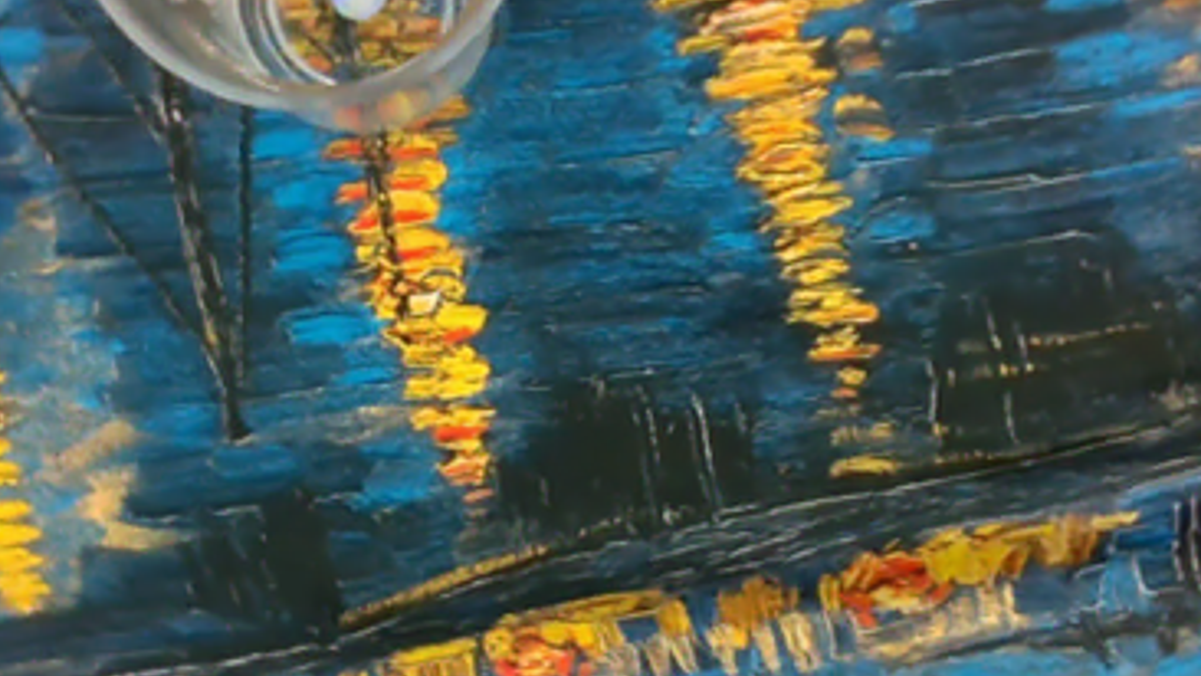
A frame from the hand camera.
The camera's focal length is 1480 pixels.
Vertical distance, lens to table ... 42 cm
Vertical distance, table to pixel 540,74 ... 0 cm
